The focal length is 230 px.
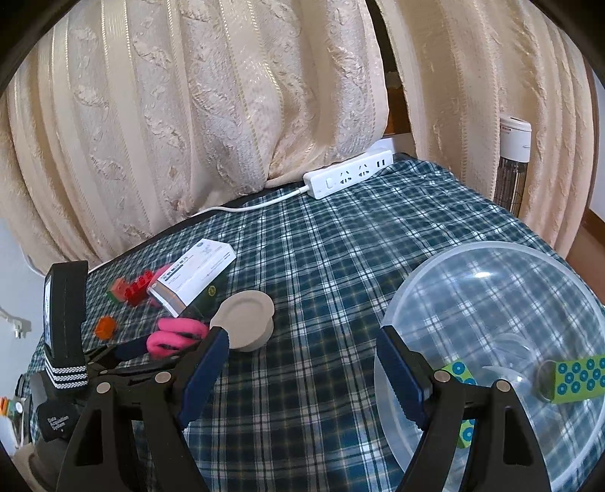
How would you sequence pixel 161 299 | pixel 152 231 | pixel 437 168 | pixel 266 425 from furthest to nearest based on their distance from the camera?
pixel 152 231, pixel 437 168, pixel 161 299, pixel 266 425

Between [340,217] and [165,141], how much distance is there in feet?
1.25

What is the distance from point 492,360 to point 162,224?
632 millimetres

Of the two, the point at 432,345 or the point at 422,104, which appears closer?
the point at 432,345

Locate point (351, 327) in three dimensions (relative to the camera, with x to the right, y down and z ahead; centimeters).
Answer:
(4.0, 5.2, 19.0)

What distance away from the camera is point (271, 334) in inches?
8.09

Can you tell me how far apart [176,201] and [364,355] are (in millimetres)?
490

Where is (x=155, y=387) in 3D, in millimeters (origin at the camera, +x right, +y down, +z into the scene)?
(-52, 43, 61)

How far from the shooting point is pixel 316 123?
0.39 metres

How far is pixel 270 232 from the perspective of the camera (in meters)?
0.34

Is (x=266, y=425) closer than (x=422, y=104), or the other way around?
(x=266, y=425)

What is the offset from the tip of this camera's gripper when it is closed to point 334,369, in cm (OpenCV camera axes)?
(2.3, 4.3, 3.7)

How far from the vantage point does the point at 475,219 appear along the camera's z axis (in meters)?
0.24

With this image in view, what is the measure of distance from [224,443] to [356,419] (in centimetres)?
10.3

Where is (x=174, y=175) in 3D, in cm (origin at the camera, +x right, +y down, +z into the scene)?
(-27.4, -19.1, 41.3)

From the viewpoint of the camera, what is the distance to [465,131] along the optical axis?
339 millimetres

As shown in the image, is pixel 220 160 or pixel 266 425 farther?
pixel 220 160

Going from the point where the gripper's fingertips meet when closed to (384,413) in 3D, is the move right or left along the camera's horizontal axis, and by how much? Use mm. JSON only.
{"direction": "right", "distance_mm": 44}

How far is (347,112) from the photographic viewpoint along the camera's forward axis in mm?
292

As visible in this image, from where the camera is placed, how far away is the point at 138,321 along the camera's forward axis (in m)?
0.27

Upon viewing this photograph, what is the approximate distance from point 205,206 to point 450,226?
0.48m

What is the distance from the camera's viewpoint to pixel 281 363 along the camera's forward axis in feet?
0.59

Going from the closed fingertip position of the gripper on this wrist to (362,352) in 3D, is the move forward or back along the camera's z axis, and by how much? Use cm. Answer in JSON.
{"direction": "forward", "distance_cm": 4.0}

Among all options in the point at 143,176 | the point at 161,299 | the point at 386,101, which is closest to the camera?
the point at 161,299

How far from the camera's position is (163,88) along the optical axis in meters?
0.29

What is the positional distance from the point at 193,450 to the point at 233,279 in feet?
0.67

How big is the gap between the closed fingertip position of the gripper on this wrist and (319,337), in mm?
67
